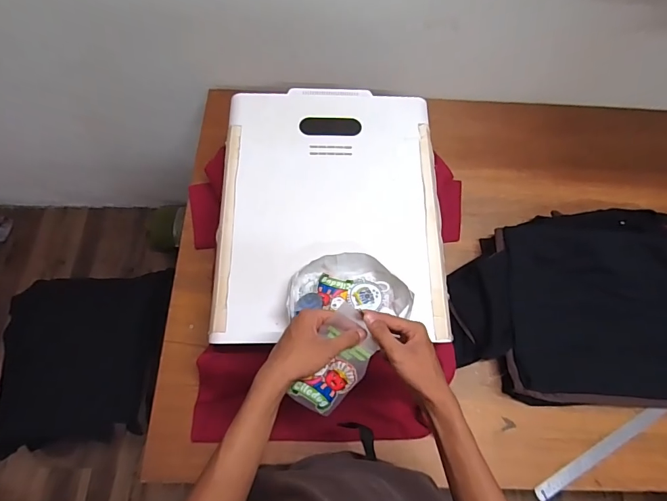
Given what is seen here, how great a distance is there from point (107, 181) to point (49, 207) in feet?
0.853

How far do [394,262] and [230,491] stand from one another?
0.438 metres

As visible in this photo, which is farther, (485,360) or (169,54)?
(169,54)

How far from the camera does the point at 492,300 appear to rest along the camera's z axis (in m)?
0.781

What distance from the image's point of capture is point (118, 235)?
1733 millimetres

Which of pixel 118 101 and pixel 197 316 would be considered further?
pixel 118 101

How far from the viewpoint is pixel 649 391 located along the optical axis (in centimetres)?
79.8

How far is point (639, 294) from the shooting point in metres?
0.827

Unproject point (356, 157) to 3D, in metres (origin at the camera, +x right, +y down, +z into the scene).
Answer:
(0.044, -0.182, 0.778)

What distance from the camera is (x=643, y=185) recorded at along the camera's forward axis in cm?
95.9

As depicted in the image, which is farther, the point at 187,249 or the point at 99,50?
the point at 99,50

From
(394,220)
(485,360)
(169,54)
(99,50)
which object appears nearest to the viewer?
(394,220)

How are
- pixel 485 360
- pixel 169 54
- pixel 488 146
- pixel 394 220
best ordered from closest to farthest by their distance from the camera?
pixel 394 220, pixel 485 360, pixel 488 146, pixel 169 54

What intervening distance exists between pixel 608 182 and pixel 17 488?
2.035 m

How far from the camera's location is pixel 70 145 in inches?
68.77

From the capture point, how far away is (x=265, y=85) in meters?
2.159

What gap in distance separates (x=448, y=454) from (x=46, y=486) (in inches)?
60.47

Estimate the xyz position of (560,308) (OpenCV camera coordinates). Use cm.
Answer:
(49.6, 12.6, 86.9)

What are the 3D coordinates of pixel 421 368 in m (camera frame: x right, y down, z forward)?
(0.107, 0.144, 0.485)

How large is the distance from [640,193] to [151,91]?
6.452 ft

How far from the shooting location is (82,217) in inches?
69.53

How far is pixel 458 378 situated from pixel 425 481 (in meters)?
0.397

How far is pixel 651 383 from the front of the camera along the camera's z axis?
79.9 cm
